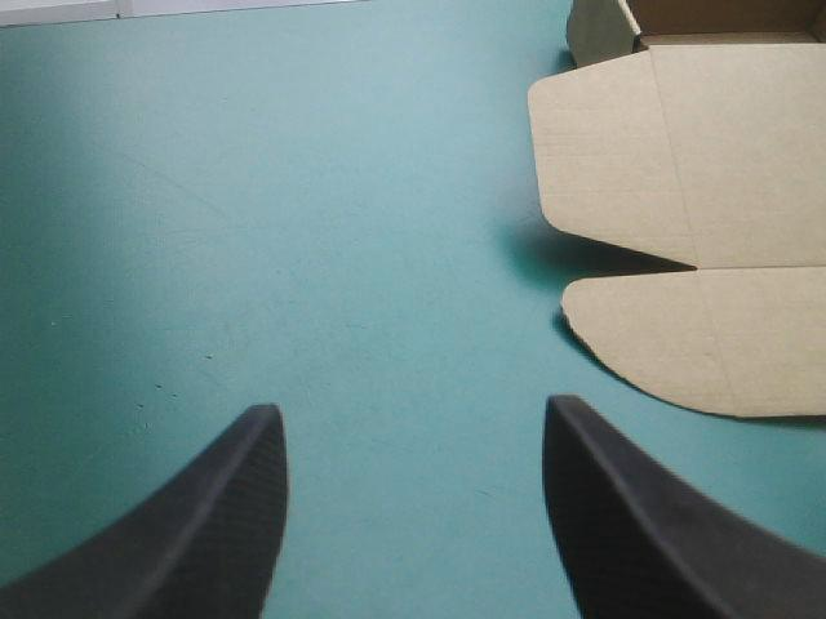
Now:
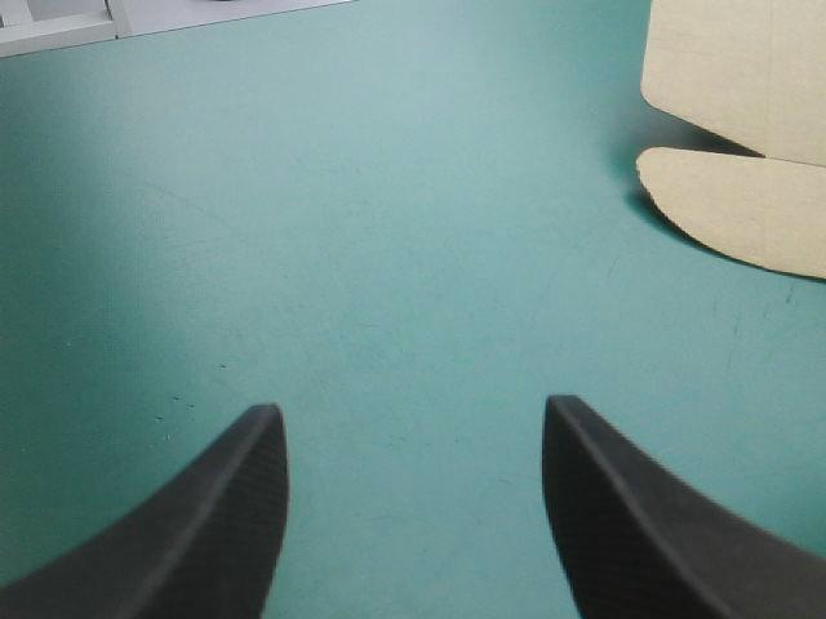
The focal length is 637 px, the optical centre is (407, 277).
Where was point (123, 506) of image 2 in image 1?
[98, 491]
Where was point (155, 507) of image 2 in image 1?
on the gripper
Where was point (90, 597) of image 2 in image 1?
on the gripper
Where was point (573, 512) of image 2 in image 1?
on the gripper
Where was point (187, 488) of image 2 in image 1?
on the gripper
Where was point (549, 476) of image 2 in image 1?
on the gripper
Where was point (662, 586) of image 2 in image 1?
on the gripper
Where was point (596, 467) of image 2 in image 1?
on the gripper
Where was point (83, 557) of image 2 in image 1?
on the gripper
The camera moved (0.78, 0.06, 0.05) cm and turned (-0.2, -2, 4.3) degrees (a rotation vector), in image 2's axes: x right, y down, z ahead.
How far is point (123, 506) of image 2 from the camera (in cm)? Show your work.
Match in image 1: (98, 491)
Lens distortion: small
With the camera's turn undone = (98, 491) rotated by (0.2, 2, -4.3) degrees = (142, 507)
Shift in x = 142 − 123 = 19 px
Pixels from centre = 142 − 407 = -265 px
Depth = (focal length × move right − pixels from centre × move ahead) / shift = (637 × 0.78 − (-265) × 0.05) / 19 = (496.86 − (-13.25)) / 19 = 510.11 / 19 = 26.8 cm
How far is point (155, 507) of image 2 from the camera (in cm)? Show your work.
Match in image 1: it moves with the camera, so can't triangulate
Estimated depth ≈ 8.2 cm
